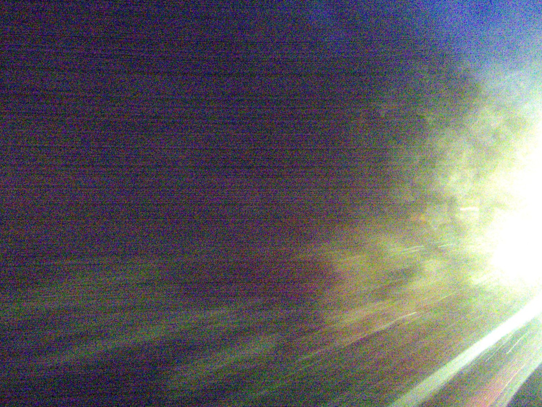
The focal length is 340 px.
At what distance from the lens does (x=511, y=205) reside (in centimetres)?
1407

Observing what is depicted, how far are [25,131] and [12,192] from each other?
1673 millimetres

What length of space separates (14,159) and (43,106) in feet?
7.77

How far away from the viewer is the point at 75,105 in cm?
729

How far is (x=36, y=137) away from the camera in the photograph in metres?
5.47

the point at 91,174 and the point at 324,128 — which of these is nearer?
the point at 91,174

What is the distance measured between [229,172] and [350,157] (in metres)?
4.13

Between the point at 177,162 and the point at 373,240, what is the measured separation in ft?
12.9

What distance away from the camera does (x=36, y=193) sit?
4521 mm

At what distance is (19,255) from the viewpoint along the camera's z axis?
3489mm

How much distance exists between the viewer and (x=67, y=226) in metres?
4.11

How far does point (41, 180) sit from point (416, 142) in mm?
13530

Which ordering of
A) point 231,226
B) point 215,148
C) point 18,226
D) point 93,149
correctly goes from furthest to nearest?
1. point 215,148
2. point 93,149
3. point 231,226
4. point 18,226

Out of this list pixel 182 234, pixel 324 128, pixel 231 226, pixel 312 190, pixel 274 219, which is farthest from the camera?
pixel 324 128

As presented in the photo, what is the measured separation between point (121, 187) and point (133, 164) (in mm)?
814

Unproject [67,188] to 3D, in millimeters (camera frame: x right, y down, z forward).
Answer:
(-2791, -198, 4683)

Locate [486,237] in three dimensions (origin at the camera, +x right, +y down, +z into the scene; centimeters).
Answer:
(613, 93, 942)

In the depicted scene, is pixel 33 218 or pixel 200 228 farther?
pixel 200 228

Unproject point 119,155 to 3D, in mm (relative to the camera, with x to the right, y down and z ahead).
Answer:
(-2731, -828, 6100)

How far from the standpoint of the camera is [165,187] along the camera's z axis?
5.83 m

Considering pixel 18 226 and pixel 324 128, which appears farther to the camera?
pixel 324 128

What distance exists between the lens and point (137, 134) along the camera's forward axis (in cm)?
768

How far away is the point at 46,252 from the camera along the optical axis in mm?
3608
